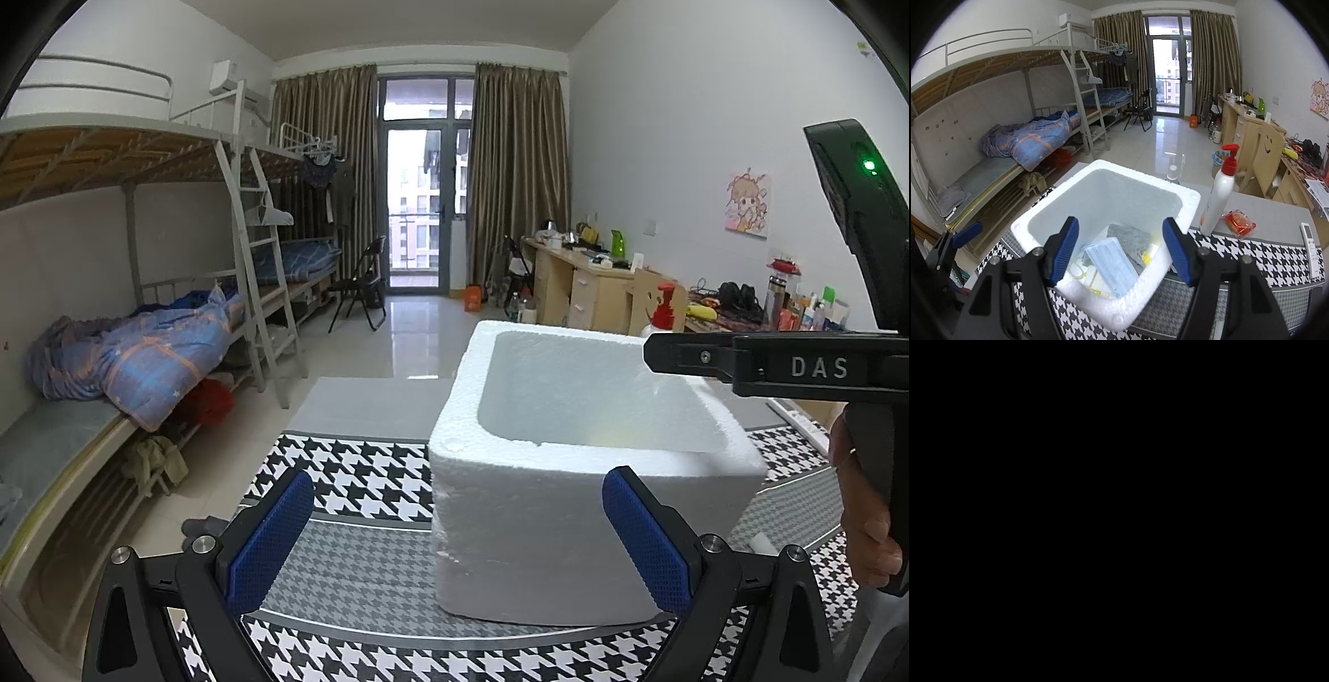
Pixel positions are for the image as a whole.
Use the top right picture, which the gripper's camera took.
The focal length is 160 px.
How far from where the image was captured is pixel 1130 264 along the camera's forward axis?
206 millimetres

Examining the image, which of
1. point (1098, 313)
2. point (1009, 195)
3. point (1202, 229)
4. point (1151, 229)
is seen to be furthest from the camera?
point (1009, 195)

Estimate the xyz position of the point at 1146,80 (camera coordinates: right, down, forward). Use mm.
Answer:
(604, -2268, 3193)

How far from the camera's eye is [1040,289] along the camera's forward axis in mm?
50

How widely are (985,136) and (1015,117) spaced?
0.65 meters

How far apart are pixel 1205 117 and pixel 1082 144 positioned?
2.50 m

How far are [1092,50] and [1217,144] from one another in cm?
248.5

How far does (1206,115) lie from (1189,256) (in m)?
3.48

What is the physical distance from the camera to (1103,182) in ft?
0.85

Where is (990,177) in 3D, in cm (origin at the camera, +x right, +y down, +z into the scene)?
(-118.8, -0.9, 111.7)

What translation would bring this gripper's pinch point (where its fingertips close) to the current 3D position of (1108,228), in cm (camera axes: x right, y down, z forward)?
(-2.3, 5.5, 15.7)

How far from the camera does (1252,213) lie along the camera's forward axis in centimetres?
32.2

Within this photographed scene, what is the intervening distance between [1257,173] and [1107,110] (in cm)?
247.0

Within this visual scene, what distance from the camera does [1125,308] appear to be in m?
0.09

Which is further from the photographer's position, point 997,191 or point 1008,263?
point 997,191

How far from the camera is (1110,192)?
0.27m

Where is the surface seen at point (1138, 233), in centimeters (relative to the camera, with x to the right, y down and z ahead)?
(3.3, 9.8, 27.4)

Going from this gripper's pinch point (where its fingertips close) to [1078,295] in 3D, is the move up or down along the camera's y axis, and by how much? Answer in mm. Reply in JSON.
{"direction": "down", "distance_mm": 60}

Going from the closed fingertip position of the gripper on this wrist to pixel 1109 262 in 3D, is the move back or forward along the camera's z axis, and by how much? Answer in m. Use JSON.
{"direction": "forward", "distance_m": 0.073}

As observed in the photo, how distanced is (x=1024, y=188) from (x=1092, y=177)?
163.3cm

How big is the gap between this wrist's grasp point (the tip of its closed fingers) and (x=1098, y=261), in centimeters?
11.1

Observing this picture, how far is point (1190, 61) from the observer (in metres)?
2.64

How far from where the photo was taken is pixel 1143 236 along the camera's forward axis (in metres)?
0.27

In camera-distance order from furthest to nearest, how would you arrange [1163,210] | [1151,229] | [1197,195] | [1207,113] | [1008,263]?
1. [1207,113]
2. [1151,229]
3. [1163,210]
4. [1197,195]
5. [1008,263]

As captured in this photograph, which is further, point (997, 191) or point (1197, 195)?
point (997, 191)

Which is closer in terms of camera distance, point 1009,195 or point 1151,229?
point 1151,229

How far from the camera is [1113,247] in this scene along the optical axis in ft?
0.70
